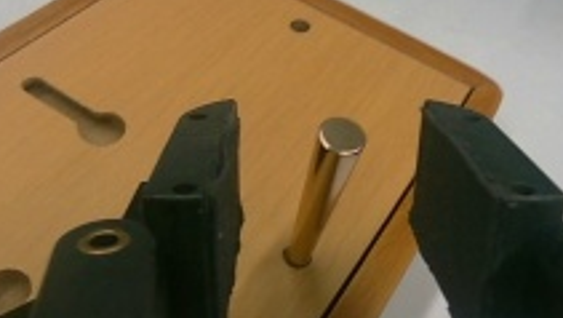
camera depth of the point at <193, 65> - 19.2 cm
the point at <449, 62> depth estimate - 20.6 cm
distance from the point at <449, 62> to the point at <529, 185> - 13.6 cm
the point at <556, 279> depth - 7.4 cm
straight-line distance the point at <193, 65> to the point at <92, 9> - 4.5 cm
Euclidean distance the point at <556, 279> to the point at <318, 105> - 12.0 cm
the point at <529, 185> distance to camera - 7.8 cm
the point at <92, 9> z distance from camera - 20.5 cm
